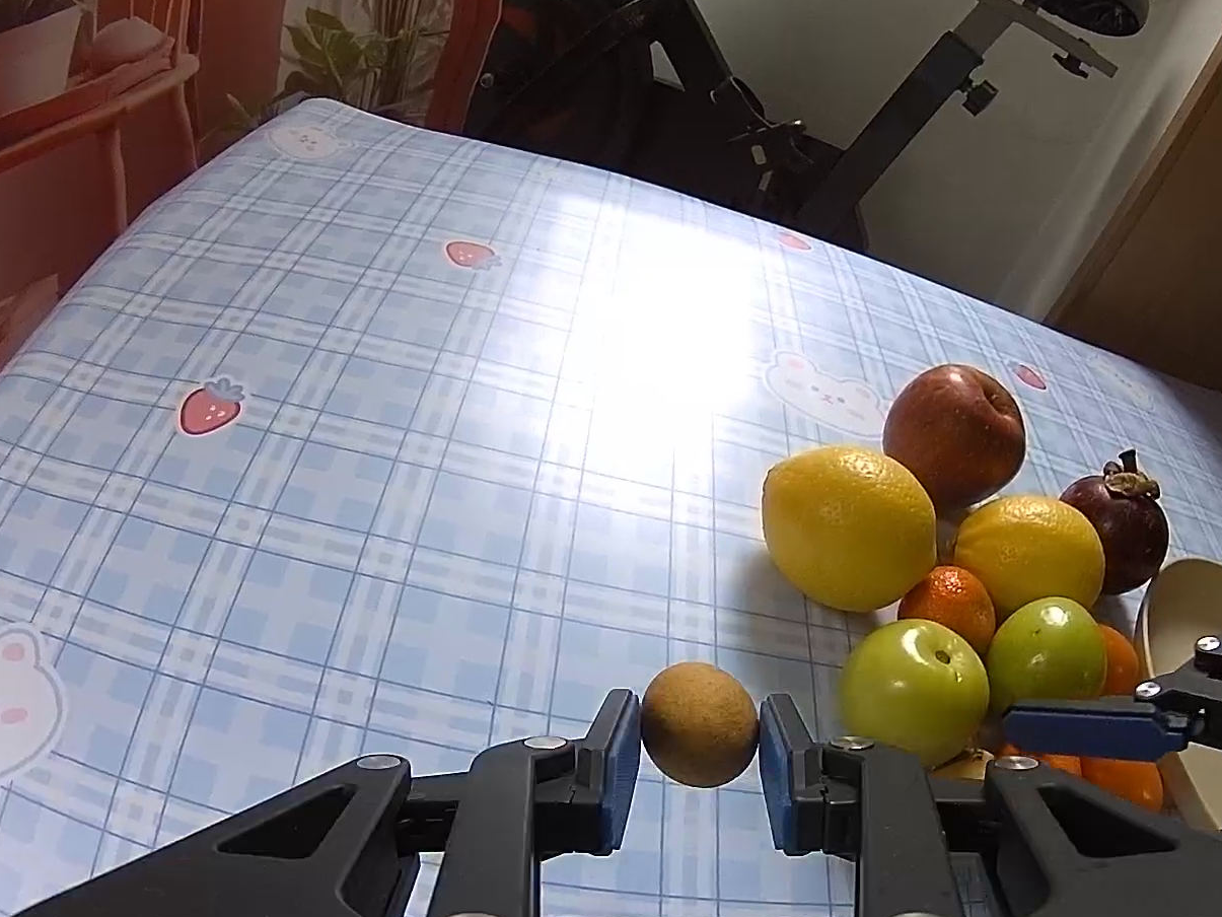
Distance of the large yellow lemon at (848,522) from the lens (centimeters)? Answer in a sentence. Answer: In this image, the depth of the large yellow lemon at (848,522) is roughly 23.7 centimeters.
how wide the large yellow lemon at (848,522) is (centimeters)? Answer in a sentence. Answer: Side to side, the width of the large yellow lemon at (848,522) is about 5.8 centimeters.
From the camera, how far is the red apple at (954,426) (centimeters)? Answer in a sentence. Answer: From the lens, the red apple at (954,426) is about 28.9 centimeters away.
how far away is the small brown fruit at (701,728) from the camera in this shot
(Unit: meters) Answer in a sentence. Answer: The estimated depth of the small brown fruit at (701,728) from the camera is 0.140 meters.
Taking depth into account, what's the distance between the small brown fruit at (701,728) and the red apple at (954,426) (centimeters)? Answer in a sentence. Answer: Measured in 3D, the distance from the small brown fruit at (701,728) to the red apple at (954,426) is 19.6 centimeters.
